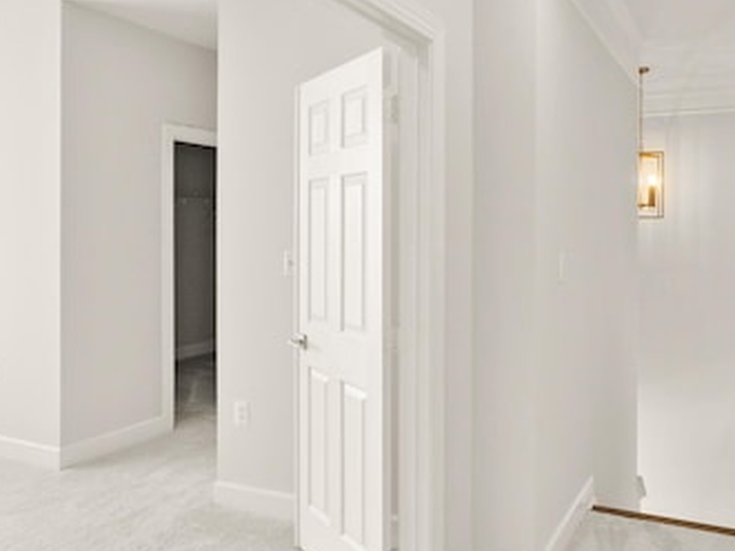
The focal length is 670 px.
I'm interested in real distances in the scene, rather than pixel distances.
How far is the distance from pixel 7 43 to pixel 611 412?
4.22 meters

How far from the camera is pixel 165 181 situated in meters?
4.70

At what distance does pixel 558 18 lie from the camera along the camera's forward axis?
8.55 feet

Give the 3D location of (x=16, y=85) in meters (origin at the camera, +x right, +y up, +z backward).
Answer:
(-2.05, 1.14, -4.31)

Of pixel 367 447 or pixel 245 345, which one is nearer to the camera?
pixel 367 447

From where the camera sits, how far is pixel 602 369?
3.59 metres

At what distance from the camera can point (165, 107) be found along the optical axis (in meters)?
4.69

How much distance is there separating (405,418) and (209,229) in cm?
555

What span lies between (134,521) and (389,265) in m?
1.99

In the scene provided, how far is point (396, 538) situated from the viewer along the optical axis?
2.42 meters

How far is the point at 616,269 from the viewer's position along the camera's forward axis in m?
3.93

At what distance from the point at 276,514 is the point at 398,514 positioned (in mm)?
1208

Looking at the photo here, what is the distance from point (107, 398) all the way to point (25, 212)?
121cm

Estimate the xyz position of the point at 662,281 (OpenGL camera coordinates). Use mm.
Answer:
(2641, -52, -5700)

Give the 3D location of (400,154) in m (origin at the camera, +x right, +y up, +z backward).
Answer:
(0.12, 0.40, -2.19)

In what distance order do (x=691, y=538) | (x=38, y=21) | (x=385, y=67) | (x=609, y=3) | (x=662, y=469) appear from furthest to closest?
(x=662, y=469)
(x=38, y=21)
(x=609, y=3)
(x=691, y=538)
(x=385, y=67)

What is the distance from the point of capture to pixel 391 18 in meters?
1.95

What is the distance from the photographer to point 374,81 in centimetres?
226

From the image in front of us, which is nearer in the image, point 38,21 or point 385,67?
point 385,67

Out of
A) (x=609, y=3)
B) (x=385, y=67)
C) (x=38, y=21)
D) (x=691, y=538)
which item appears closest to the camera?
(x=385, y=67)

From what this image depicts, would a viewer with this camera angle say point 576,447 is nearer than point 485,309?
No

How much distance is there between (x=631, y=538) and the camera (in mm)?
2838

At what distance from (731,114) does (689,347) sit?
205 cm
